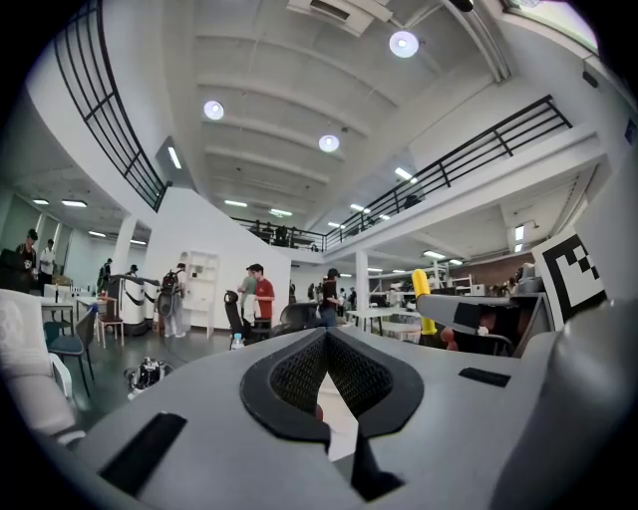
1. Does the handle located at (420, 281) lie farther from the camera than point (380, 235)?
No.
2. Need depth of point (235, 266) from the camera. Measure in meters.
3.451 meters.
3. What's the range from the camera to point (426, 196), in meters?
2.773 meters.
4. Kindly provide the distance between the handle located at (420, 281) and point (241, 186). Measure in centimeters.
791.7 centimeters.
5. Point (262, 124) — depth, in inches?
146.1 inches.
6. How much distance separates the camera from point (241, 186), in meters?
6.258 meters.
